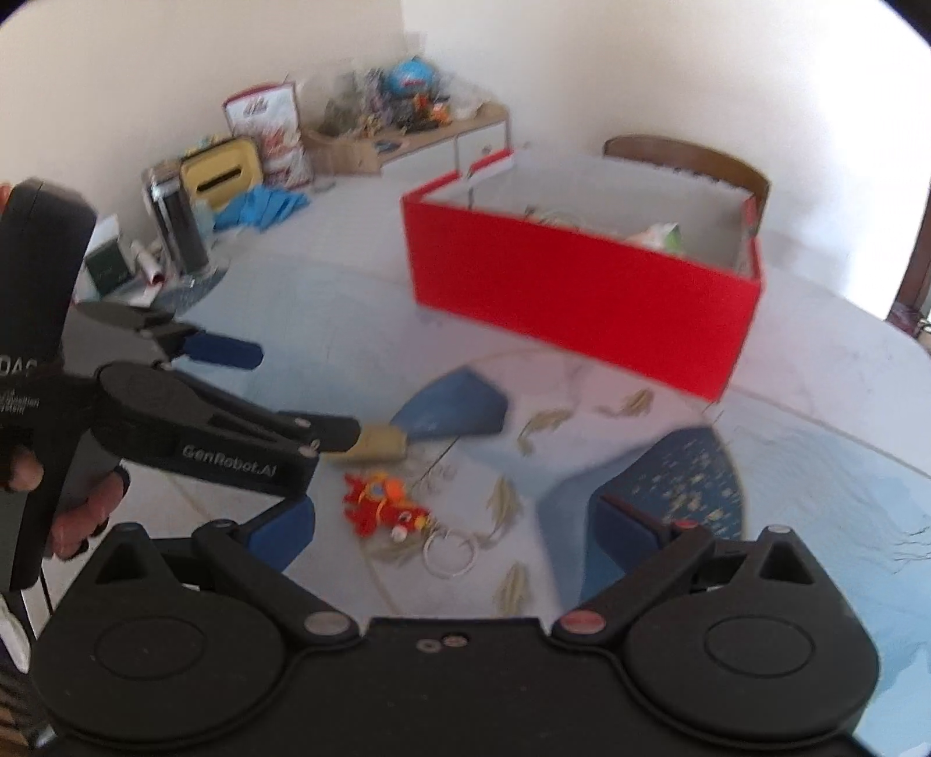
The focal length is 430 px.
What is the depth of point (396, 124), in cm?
102.3
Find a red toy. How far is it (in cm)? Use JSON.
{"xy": [384, 505], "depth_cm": 23.6}
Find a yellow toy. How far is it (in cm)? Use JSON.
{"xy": [382, 443], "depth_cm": 27.0}
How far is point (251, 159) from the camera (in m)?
0.669
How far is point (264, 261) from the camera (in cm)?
52.5
